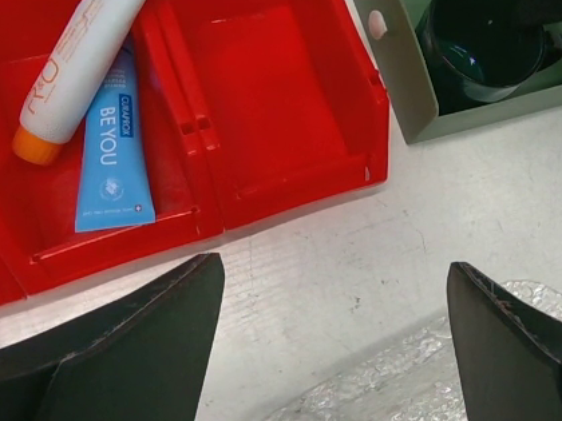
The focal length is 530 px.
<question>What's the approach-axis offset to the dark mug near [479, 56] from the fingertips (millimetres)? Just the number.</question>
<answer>283</answer>
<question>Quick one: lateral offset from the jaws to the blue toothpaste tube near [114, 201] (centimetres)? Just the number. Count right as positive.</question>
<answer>-13.9</answer>
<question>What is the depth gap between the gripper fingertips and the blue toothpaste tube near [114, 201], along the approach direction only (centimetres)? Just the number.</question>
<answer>12.1</answer>
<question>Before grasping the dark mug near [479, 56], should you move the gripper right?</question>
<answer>Yes</answer>
